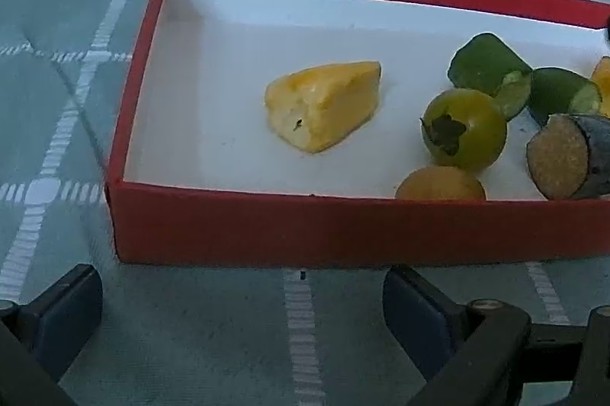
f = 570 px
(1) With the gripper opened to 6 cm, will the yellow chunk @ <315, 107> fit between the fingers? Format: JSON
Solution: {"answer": true}
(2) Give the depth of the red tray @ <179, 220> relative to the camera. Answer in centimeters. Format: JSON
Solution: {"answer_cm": 16.1}
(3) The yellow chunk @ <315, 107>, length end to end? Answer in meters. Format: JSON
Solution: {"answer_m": 0.048}
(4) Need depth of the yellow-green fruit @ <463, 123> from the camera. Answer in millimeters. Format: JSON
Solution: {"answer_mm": 200}
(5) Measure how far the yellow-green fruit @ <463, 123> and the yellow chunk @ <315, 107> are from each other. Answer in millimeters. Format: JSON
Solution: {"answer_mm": 56}
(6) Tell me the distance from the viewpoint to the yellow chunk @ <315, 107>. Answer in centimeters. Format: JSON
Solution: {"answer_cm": 21.1}
